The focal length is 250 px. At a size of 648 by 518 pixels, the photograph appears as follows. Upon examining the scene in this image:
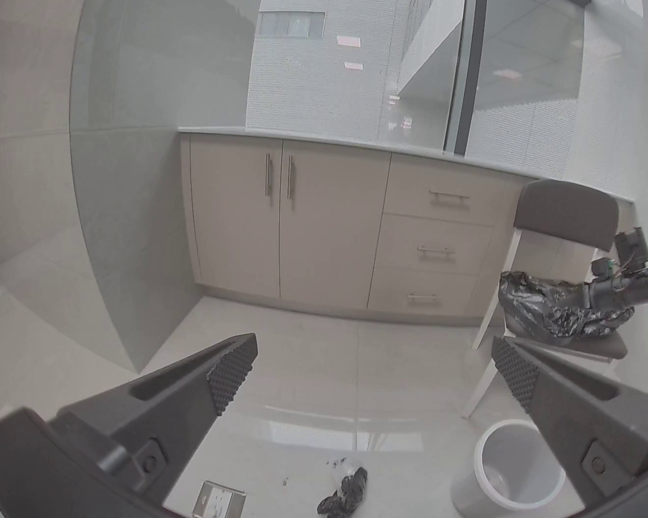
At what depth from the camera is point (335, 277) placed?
3.387ft

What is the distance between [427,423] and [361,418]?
0.724 feet

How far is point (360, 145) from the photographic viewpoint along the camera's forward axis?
769mm

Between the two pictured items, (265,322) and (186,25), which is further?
(265,322)

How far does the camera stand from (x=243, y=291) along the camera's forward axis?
1139 millimetres

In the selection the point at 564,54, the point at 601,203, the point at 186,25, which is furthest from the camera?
the point at 564,54

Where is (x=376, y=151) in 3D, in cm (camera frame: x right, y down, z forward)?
(16.7, -35.1, 76.9)

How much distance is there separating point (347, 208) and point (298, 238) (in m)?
0.221

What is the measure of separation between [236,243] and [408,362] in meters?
0.836

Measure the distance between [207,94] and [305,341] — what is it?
111.2 centimetres

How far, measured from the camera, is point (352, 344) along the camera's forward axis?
1.064 m

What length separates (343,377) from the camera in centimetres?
91.6

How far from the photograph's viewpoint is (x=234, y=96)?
3.617ft

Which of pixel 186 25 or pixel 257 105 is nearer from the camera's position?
pixel 186 25

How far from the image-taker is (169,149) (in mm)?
805

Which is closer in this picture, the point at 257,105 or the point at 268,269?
the point at 268,269

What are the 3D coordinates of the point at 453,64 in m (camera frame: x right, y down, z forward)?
(0.677, -1.047, 0.996)

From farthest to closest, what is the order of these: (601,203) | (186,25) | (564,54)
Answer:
(564,54), (186,25), (601,203)

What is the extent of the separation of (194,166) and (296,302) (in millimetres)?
722

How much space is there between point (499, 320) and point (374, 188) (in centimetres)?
91.8

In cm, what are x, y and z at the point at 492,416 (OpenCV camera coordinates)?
(55.8, 59.0, 71.6)

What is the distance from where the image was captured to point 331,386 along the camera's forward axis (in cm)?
88.3

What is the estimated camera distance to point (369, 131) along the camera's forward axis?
123.3 centimetres
